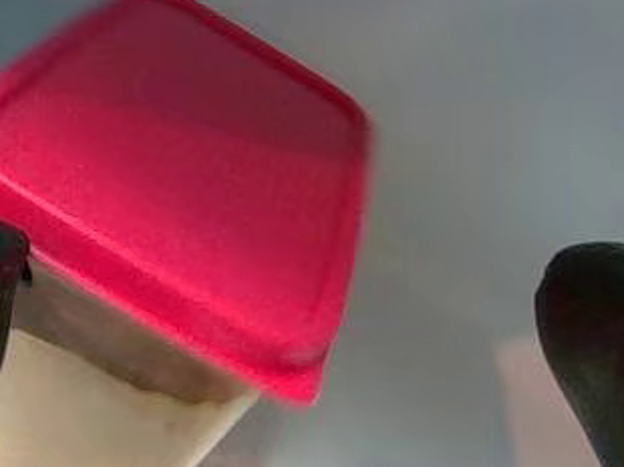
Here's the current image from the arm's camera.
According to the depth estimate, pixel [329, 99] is 6.2 inches from the camera.
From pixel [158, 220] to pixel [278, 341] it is 0.9 inches.
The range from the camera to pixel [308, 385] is 4.5 inches.
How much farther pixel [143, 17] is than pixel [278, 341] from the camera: 1.6 inches.
